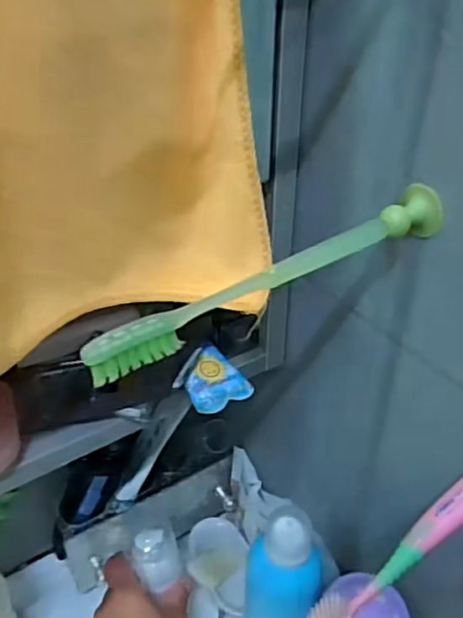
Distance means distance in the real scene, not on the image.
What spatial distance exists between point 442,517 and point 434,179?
0.547 ft

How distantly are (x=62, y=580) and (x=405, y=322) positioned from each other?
464 mm

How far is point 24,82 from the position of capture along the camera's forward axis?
9.20 inches

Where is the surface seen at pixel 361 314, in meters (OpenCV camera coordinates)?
(0.084, 0.004, 0.370)

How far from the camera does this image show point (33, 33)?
226 millimetres

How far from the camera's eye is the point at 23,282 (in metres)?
0.28

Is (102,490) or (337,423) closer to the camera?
(337,423)

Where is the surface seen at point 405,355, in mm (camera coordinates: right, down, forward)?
(106, 28, 348)

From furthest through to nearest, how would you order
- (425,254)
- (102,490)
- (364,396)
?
(102,490) > (364,396) > (425,254)

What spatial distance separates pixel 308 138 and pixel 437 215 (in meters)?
0.10

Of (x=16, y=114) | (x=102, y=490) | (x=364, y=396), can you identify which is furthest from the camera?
(x=102, y=490)

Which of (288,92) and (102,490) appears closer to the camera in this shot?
(288,92)

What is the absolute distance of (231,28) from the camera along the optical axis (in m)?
0.25

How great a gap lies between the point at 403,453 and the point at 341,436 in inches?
2.45

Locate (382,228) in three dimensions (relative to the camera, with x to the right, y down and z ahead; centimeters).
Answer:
(7.5, -4.0, 28.3)

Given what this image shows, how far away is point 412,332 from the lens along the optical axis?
13.21 inches

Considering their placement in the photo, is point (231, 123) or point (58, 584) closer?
point (231, 123)

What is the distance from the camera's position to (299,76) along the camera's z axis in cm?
33.7

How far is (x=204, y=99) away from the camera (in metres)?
0.28

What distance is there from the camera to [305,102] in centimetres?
34.7

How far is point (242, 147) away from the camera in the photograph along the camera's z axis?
0.27 meters

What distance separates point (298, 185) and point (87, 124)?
0.16 metres

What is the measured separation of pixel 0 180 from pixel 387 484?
1.046 ft
